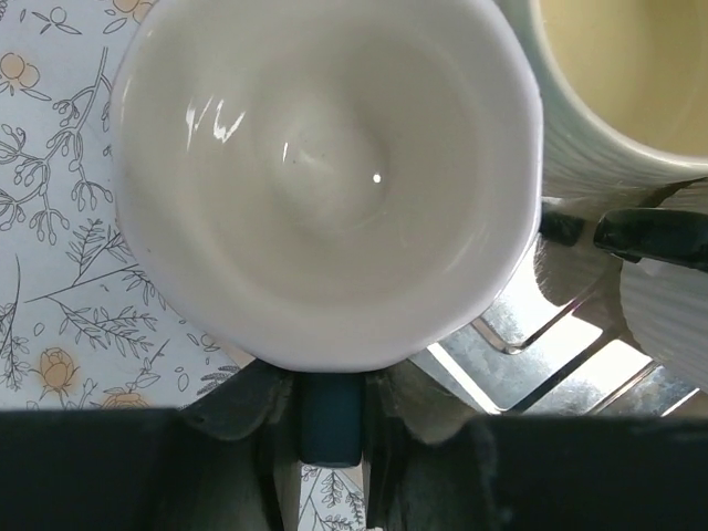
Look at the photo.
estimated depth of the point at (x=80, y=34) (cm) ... 19.5
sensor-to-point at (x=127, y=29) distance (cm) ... 19.4
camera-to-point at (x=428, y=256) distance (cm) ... 9.7
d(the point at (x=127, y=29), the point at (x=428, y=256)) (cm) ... 17.4
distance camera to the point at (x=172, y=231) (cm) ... 9.2
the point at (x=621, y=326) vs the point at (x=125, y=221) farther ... point at (x=621, y=326)
